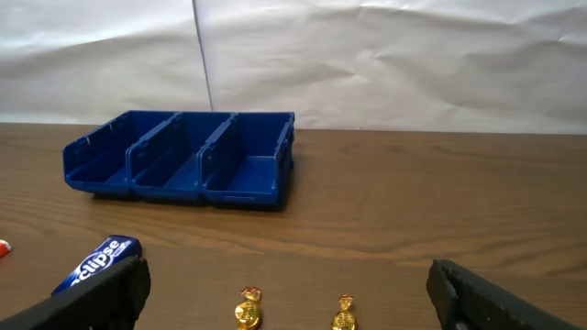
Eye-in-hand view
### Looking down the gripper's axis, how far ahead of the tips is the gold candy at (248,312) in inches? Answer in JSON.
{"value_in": 4}

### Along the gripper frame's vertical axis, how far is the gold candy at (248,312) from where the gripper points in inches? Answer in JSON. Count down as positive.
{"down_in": 6}

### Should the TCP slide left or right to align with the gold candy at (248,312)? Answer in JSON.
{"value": "left"}

